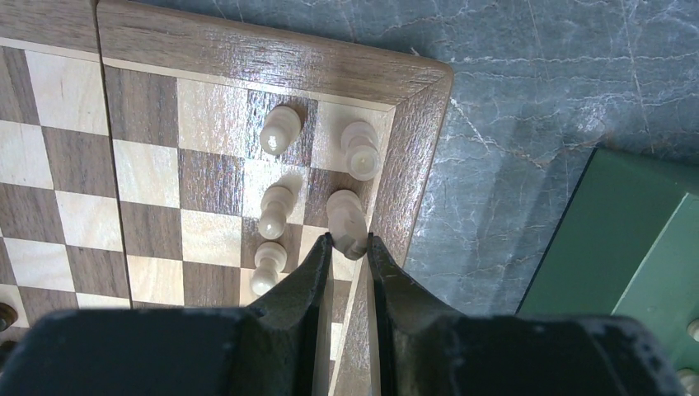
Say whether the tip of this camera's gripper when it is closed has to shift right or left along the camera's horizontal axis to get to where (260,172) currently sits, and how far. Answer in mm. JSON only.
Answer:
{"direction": "left", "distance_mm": 42}

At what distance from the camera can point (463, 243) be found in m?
0.213

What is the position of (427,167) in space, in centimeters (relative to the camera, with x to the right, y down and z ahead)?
(3.4, -1.4, 16.6)

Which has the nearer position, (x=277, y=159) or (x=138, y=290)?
(x=277, y=159)

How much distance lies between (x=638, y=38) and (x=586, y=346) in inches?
7.77

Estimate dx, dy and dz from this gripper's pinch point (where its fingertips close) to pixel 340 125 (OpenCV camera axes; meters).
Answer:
(-0.005, -0.051, 0.007)

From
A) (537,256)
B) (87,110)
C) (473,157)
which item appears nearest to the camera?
(87,110)

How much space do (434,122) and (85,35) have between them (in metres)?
0.146

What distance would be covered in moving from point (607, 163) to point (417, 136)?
0.331ft

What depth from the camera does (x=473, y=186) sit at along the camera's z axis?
0.648 feet

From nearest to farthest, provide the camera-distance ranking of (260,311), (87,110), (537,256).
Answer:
(260,311)
(87,110)
(537,256)

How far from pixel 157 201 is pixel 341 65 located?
108 mm

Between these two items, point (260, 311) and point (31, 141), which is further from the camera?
point (31, 141)

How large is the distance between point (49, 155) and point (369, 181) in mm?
146

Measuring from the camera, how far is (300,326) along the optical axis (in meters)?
0.057

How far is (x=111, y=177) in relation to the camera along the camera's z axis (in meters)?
0.164

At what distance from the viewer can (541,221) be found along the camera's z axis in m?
0.208

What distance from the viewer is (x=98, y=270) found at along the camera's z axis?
0.186 m

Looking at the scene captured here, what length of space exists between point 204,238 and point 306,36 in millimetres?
108

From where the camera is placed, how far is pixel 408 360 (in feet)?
0.163

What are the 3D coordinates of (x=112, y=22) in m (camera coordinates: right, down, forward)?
(-0.094, -0.068, 0.137)

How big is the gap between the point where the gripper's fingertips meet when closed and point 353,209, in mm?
16

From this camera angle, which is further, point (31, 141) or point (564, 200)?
point (564, 200)

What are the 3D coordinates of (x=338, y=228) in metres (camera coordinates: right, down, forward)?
(-0.007, 0.012, 0.145)

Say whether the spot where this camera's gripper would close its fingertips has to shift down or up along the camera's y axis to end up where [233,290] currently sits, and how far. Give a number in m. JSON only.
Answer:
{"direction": "down", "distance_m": 0.031}

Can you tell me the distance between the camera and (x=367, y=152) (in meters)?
0.132

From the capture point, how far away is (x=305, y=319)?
6.5 cm
